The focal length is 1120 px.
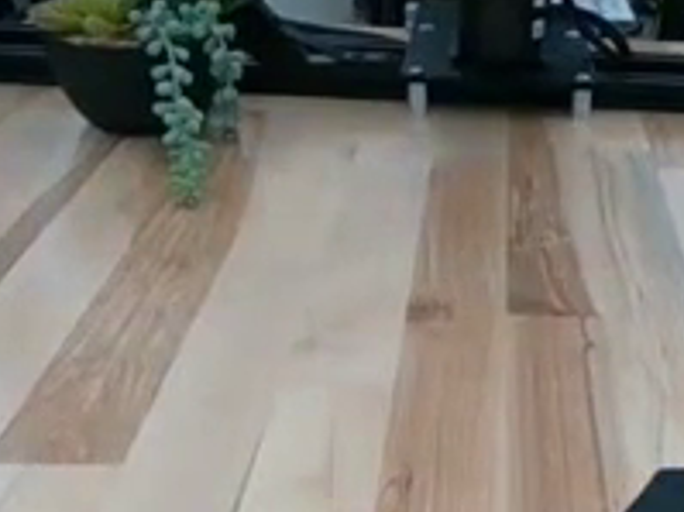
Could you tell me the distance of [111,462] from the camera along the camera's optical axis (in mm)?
404

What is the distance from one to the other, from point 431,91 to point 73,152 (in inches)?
8.63

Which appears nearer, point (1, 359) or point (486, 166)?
point (1, 359)

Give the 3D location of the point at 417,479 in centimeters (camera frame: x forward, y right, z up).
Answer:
(38.5, 2.6, -7.7)

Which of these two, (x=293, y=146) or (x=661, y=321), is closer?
(x=661, y=321)

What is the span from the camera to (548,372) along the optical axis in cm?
44.1

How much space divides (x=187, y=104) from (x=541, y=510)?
0.361 m

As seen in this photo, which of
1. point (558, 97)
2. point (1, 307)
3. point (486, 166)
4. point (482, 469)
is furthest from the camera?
point (558, 97)

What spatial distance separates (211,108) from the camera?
68.5 centimetres

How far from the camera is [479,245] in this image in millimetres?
550

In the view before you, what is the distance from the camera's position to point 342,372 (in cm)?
44.9

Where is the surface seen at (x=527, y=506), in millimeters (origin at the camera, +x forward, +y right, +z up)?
(367, 62, -84)

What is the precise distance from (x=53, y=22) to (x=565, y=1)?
313 millimetres

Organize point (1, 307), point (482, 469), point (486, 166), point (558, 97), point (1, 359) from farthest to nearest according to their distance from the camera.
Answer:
point (558, 97) → point (486, 166) → point (1, 307) → point (1, 359) → point (482, 469)

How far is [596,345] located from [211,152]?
291 mm

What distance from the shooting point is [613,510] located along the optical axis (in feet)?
1.189

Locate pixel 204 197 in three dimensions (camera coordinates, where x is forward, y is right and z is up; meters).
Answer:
(0.609, -0.066, 0.029)

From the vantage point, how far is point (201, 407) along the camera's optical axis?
17.03 inches

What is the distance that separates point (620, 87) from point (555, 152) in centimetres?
10.9

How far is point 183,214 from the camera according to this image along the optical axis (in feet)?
1.940

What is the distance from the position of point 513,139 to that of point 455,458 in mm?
332

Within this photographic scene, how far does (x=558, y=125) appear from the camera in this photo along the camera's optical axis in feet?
2.313
